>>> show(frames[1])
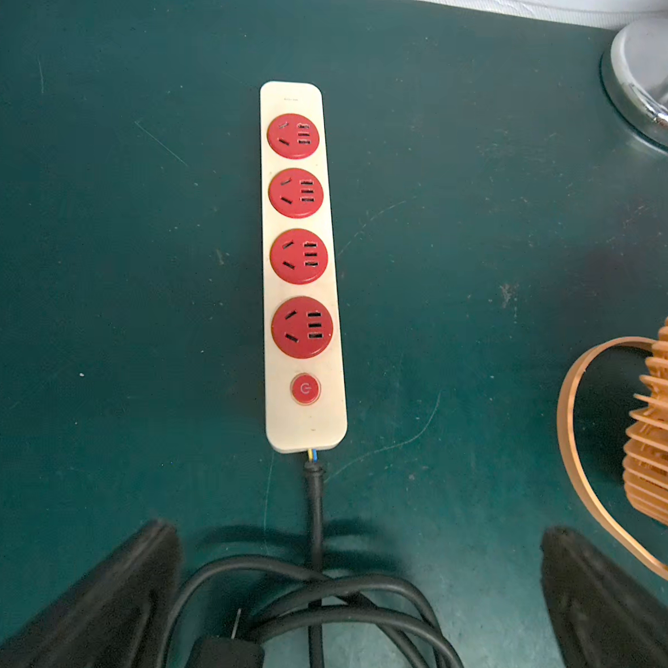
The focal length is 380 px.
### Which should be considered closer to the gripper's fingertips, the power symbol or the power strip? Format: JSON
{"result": "power symbol"}

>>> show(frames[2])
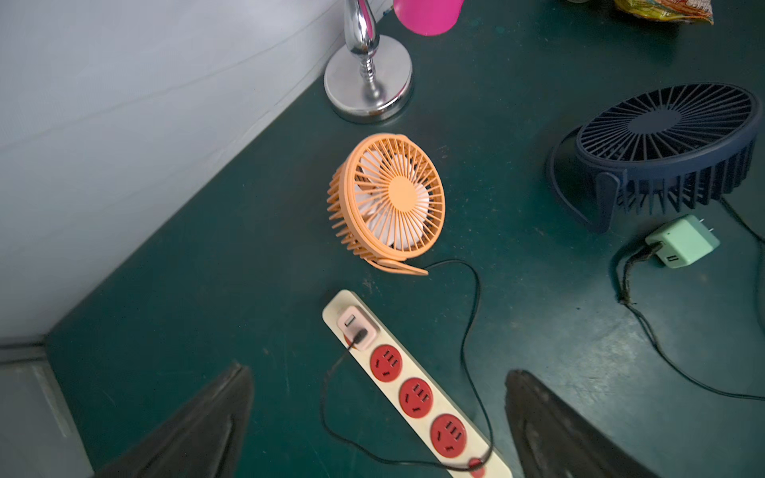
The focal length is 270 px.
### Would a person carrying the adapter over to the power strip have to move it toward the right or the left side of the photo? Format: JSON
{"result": "left"}

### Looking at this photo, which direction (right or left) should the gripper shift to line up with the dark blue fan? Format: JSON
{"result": "right"}

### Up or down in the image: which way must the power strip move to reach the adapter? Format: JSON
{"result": "up"}

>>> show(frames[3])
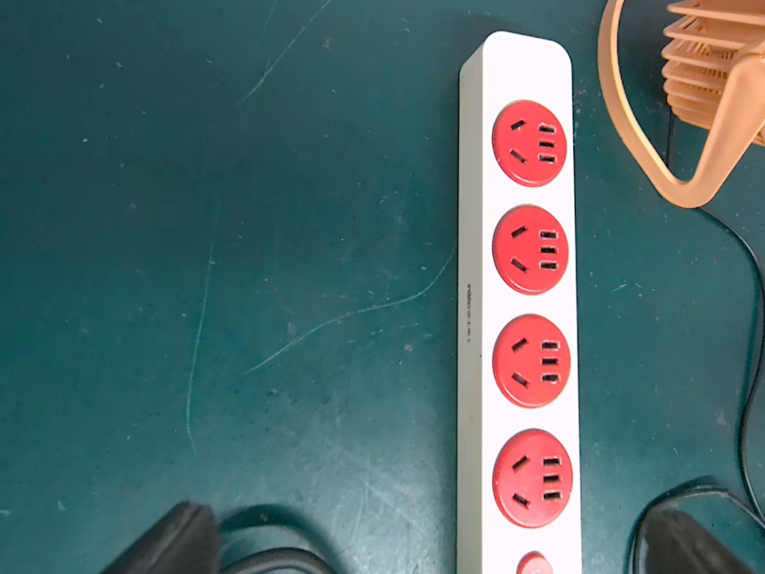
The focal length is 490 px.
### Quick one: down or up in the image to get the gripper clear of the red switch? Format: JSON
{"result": "up"}

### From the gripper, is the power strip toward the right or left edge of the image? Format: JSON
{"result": "right"}

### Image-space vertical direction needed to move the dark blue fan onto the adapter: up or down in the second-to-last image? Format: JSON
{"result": "down"}

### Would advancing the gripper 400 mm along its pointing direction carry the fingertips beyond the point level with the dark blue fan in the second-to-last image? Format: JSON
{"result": true}

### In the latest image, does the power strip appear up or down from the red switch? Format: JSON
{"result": "up"}

